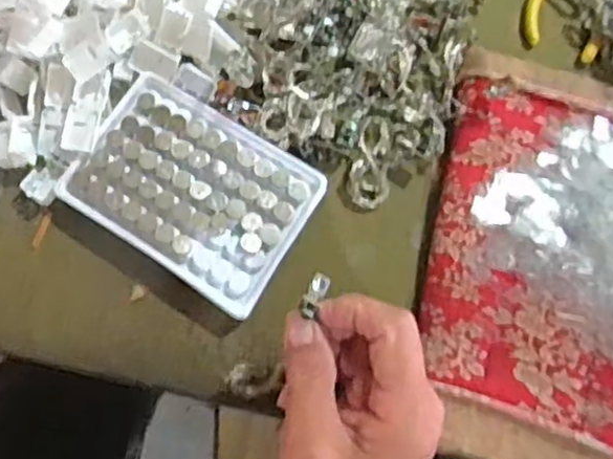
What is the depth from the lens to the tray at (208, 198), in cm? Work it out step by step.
Edge pixels: (99, 130), (289, 250)
Physical size across the line of sight: about 13.0 cm
Apparent size = sqrt((289 - 99)^2 + (250 - 130)^2) = 225 px
Focal length: about 710 px
Distance = focal length * physical size / apparent size = 710 * 13.0 / 225 = 41.0 cm
